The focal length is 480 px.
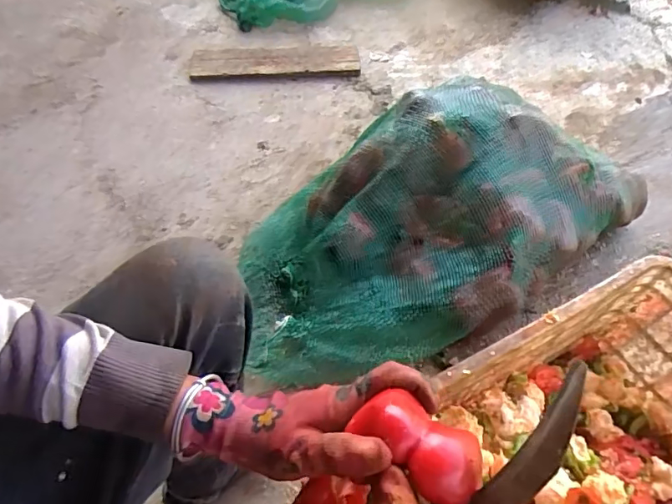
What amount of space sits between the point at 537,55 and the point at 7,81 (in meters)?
1.606

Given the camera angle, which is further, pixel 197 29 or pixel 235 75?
pixel 197 29

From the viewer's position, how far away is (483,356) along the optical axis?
558 millimetres

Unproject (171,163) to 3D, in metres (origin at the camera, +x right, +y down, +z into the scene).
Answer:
(-0.405, -0.217, 1.184)

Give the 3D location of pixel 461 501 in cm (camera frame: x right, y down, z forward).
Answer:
(7.2, 14.2, 27.4)

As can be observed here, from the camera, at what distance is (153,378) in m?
0.334

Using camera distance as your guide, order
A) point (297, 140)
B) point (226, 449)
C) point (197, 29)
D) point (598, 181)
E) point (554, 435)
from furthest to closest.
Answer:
point (197, 29), point (297, 140), point (598, 181), point (226, 449), point (554, 435)

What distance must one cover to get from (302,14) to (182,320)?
4.805ft

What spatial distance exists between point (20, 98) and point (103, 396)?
1.323 meters

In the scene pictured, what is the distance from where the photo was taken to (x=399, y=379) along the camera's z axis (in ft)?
1.085

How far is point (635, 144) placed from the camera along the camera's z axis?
1.284 metres

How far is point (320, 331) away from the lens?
818 mm

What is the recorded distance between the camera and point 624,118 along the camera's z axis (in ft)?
4.458

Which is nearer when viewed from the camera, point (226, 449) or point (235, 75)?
point (226, 449)

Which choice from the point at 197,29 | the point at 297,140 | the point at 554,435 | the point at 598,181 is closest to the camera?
the point at 554,435

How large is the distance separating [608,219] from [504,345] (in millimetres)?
509

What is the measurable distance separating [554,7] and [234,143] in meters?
1.332

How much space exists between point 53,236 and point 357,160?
2.190 ft

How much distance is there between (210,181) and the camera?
1152 millimetres

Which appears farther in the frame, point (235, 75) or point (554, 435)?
point (235, 75)

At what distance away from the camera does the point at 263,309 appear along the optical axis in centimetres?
92.0

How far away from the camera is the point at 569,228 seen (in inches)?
34.80

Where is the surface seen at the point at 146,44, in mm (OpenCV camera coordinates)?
(-592, -649, 1502)
